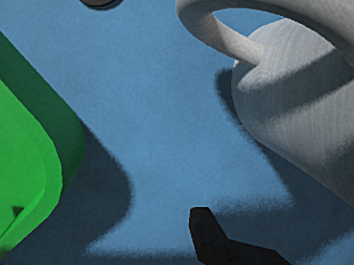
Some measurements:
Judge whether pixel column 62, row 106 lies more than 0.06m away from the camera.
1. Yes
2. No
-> 1
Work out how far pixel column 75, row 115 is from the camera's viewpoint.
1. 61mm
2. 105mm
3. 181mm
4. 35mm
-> 2
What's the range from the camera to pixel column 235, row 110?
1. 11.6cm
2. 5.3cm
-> 1
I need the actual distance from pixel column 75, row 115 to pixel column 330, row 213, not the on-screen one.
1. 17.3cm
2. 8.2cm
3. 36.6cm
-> 1
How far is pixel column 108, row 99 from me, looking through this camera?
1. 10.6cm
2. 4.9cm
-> 1
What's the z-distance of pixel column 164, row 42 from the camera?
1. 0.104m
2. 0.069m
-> 1
